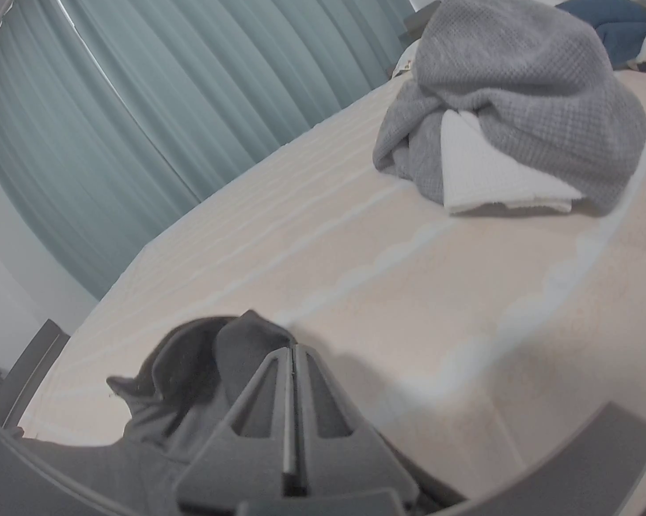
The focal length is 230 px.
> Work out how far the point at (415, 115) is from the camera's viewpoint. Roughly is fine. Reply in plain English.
Its depth is about 18 cm.
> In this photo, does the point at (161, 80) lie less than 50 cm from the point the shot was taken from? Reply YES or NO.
NO
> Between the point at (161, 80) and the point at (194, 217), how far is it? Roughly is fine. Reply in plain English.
About 92 cm apart.
